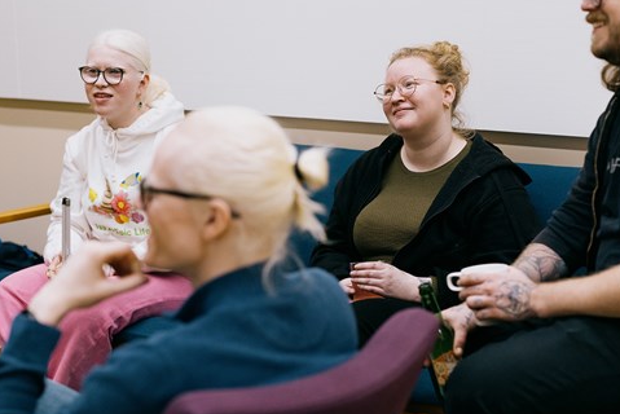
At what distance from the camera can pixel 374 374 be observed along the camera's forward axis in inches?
59.9

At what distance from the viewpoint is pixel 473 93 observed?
3.41m

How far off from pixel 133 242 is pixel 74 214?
27cm

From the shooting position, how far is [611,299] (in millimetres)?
2212

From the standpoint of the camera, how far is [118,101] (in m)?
3.53

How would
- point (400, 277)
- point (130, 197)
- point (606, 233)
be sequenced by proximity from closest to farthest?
point (606, 233), point (400, 277), point (130, 197)

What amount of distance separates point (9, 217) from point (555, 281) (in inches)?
80.4

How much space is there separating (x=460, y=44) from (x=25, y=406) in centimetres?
211

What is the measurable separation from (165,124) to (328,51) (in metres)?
0.56

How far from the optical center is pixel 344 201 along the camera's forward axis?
330 cm

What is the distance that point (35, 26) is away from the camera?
443 centimetres

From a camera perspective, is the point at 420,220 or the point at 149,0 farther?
the point at 149,0

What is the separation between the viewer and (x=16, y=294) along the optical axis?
351 centimetres

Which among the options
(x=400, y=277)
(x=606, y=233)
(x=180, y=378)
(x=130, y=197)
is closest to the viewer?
(x=180, y=378)

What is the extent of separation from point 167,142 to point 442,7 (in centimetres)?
193

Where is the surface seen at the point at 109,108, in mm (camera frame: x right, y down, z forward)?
(-606, -299, 3535)

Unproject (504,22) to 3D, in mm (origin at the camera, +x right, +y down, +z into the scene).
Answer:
(554, -527, 3323)

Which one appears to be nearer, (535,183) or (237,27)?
(535,183)

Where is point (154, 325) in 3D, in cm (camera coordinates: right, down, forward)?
(-42, 32, 317)

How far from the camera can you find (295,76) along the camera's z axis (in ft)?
12.4

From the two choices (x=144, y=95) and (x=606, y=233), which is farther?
(x=144, y=95)

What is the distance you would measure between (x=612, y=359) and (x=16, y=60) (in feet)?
9.81

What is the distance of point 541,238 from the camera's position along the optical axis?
269 centimetres
